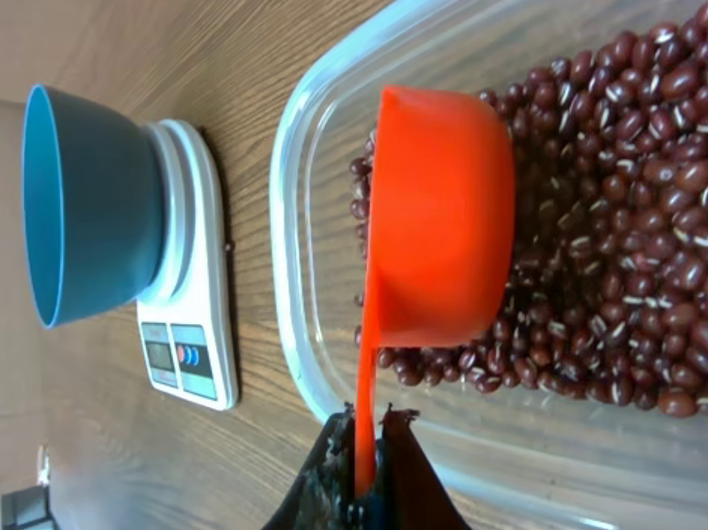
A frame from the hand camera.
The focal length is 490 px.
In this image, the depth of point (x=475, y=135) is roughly 102 millimetres.
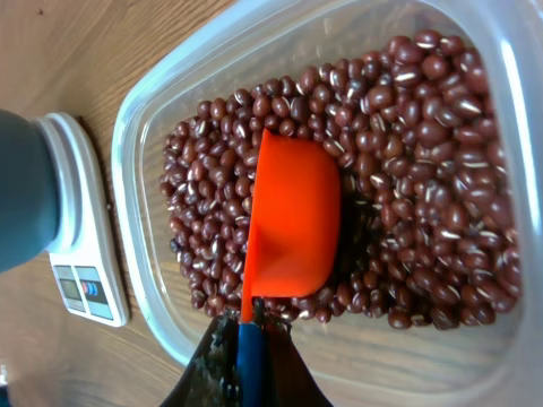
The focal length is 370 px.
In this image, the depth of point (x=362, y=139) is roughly 121 millimetres.
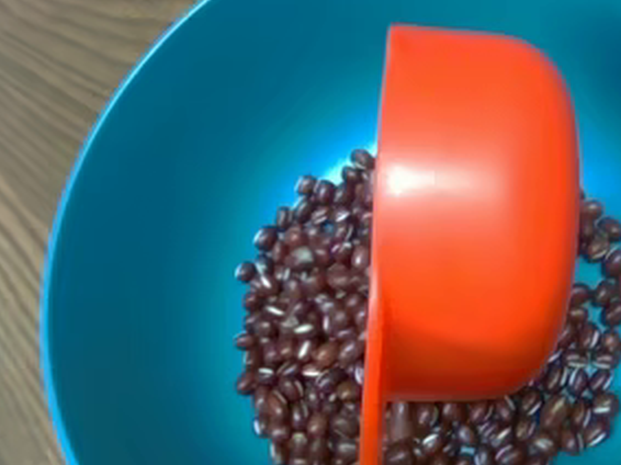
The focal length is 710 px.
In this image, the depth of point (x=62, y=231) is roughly 183 millimetres.
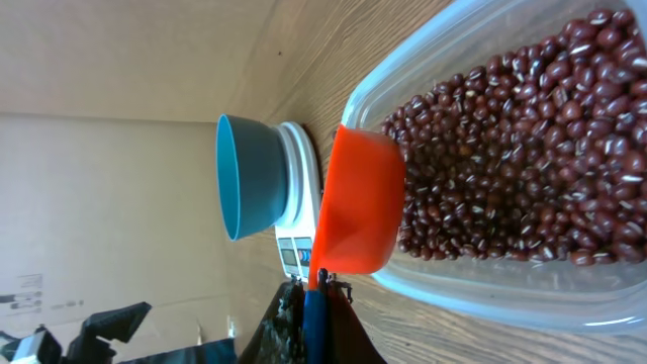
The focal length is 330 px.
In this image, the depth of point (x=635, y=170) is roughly 107 millimetres.
